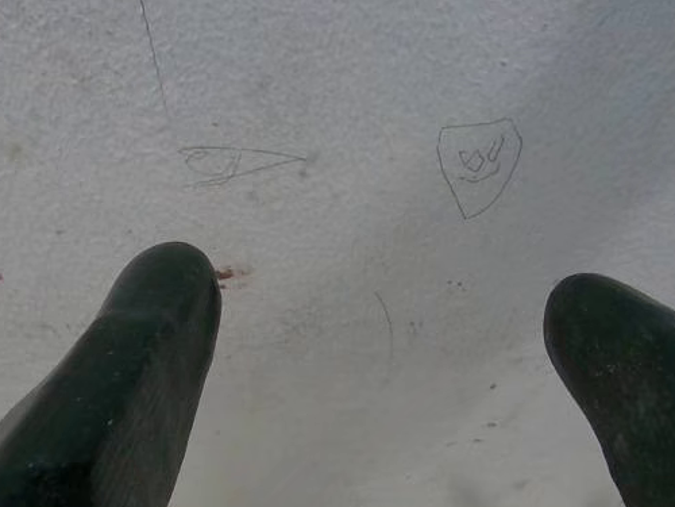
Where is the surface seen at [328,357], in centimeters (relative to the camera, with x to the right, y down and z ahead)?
(-0.5, 5.4, 28.1)

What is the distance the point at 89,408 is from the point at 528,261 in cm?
21.6

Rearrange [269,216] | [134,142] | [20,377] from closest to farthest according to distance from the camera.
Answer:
[134,142] → [269,216] → [20,377]

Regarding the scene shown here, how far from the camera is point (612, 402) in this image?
0.266 feet

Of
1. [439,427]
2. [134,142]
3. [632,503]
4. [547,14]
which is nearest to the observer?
[632,503]

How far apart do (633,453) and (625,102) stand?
0.518ft

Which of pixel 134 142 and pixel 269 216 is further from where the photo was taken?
pixel 269 216

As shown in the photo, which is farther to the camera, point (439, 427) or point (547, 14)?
point (439, 427)

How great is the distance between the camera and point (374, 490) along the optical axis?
37.9cm

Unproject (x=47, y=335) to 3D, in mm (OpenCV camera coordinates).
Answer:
(-136, 39, 259)

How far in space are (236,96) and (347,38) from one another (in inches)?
1.65

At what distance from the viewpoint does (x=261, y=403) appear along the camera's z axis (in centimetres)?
30.3

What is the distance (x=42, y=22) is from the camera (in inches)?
6.67

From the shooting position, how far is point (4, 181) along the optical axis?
0.20m

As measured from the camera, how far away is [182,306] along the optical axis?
0.08 meters

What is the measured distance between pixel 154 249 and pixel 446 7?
125 mm

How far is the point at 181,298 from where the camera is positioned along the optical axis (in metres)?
0.08

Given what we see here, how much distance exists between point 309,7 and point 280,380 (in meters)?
0.19

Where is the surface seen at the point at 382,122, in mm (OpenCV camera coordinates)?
(16, -47, 197)

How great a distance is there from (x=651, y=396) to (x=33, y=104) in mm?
196

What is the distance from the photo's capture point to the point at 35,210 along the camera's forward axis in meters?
0.21

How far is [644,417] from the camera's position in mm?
73

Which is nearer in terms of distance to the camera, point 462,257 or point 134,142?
point 134,142
